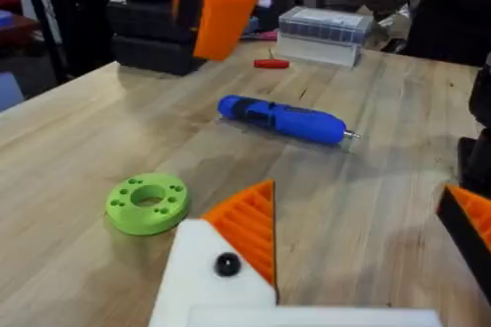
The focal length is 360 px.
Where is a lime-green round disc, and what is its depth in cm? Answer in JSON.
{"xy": [149, 200], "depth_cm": 41.9}
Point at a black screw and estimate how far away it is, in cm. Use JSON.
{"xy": [227, 262], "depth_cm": 13.3}
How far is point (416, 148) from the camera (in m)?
0.545
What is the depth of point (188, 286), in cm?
12.4
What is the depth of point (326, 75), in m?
0.763
